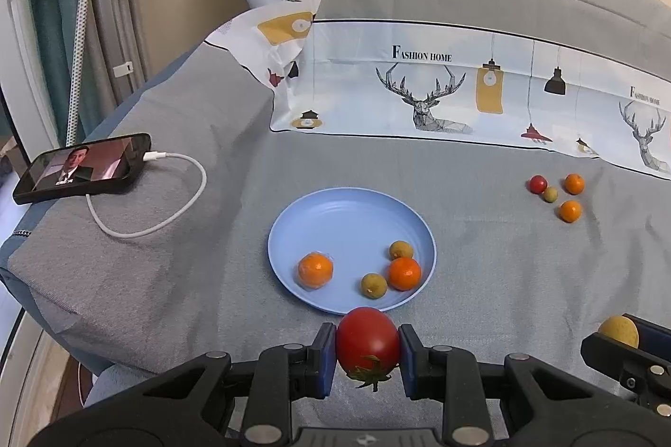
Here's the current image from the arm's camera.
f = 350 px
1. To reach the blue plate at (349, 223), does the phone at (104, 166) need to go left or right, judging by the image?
right
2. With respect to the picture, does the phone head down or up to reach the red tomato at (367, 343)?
down
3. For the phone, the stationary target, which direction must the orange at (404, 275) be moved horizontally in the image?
left
